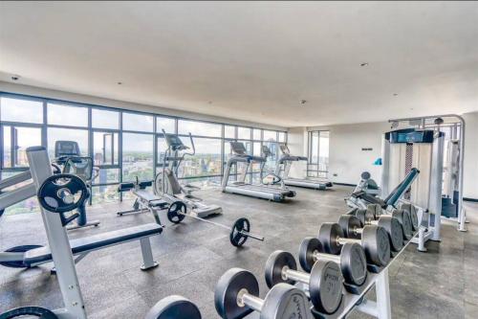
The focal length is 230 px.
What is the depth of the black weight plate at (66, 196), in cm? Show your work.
Endpoints: (37, 194), (88, 194)
Physical size ≈ 33.5 cm
Apparent size = 88 - 37 = 51 px
Depth = focal length × physical size / apparent size = 230 × 33.5 / 51 = 151.1 cm
